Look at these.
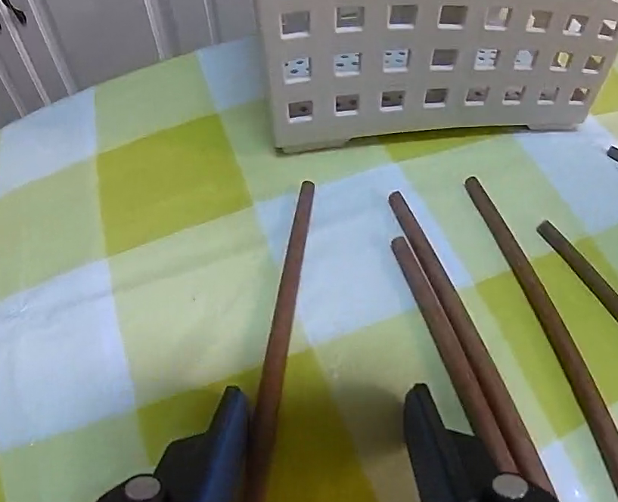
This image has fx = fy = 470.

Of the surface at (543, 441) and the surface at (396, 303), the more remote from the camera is the surface at (396, 303).
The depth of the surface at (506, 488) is 7 centimeters.
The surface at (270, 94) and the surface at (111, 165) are 8 centimeters apart.
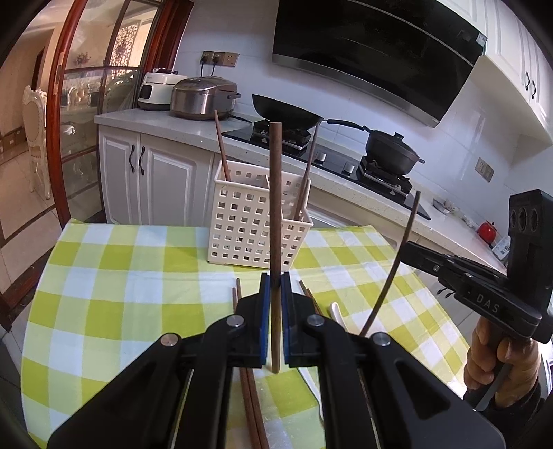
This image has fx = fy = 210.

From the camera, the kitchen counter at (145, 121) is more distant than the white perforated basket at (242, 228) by 37 centimeters.
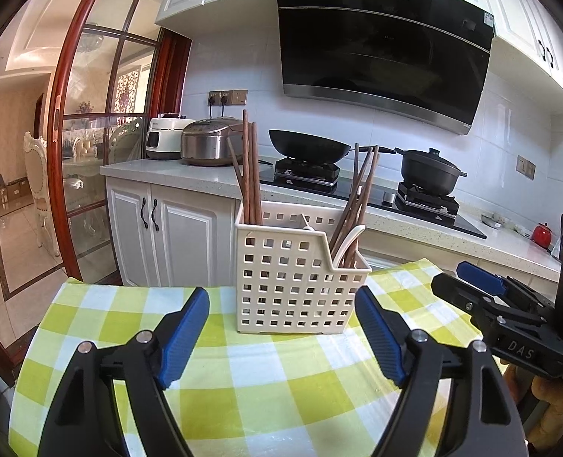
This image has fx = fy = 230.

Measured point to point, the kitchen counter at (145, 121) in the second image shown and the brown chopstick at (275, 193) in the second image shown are 88 centimeters apart.
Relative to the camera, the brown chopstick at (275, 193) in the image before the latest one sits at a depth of 11 centimeters.
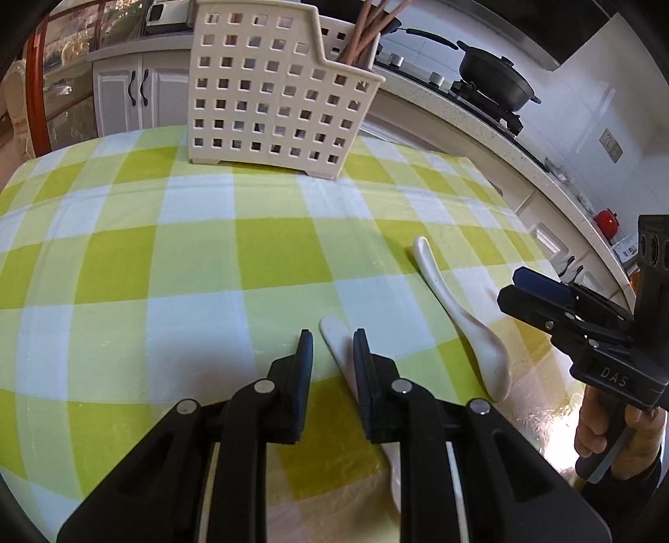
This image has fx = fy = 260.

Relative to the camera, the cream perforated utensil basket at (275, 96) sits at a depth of 15 centimeters.
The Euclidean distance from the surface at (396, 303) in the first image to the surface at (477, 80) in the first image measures 9 centimeters.
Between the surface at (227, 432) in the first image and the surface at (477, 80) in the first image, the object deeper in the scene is the surface at (477, 80) in the first image.
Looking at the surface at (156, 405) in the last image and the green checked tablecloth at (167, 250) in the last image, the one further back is the green checked tablecloth at (167, 250) in the last image.
